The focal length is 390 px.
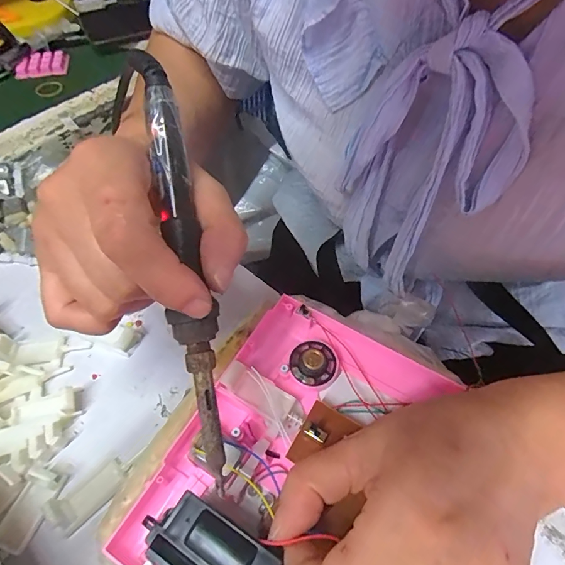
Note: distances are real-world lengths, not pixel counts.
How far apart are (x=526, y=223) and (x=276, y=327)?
6.22 inches

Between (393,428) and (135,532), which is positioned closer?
(393,428)

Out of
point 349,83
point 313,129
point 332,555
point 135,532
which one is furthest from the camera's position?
point 313,129

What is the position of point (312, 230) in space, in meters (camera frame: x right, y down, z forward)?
(0.031, -0.054, 0.400)

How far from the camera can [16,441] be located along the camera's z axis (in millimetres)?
230

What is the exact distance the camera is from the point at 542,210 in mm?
205

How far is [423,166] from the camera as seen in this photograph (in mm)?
230

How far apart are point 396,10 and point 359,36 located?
0.030 metres

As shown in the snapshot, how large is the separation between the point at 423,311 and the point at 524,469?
0.115m

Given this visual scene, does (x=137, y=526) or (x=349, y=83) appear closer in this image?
(x=137, y=526)

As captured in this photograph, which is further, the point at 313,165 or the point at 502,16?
the point at 313,165

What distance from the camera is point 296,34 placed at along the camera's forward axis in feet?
0.746

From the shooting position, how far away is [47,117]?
415 millimetres

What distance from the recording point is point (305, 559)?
0.149 meters

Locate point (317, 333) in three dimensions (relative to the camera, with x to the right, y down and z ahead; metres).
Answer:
(0.022, 0.033, 0.248)

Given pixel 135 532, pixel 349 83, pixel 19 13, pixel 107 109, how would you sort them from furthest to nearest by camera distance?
pixel 19 13, pixel 107 109, pixel 349 83, pixel 135 532

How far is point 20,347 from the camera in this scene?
279 mm

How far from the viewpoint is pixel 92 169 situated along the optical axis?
0.149 meters

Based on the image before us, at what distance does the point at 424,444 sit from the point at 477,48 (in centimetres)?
17.5

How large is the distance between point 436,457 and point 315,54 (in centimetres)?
22.4

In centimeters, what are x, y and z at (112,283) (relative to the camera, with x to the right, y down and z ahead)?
(-6.9, 0.0, 15.8)

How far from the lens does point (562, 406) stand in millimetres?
173
